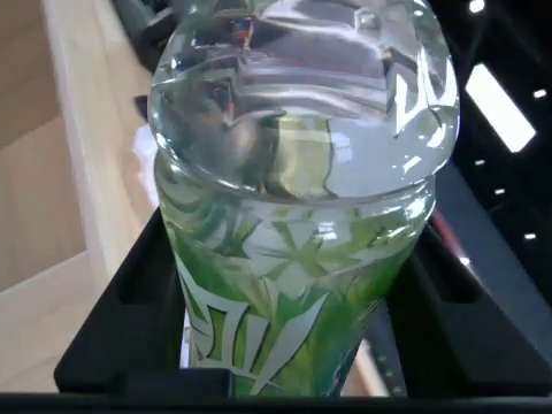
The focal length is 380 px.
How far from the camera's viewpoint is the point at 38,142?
49.59 inches

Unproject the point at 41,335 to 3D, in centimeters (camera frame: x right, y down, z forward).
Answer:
(-24.7, 13.6, 38.0)

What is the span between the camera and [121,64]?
2.326ft

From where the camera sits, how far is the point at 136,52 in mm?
851

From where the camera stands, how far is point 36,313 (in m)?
0.390

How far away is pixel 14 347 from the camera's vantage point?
388mm

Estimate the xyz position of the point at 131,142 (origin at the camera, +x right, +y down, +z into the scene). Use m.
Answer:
(-0.228, -0.102, 0.577)

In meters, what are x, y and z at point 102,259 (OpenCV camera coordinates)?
(-0.182, 0.055, 0.382)

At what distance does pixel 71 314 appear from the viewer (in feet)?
1.229

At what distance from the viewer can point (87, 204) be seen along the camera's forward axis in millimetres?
399

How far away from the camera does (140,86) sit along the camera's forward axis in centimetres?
77.3

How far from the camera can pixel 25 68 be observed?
1022mm
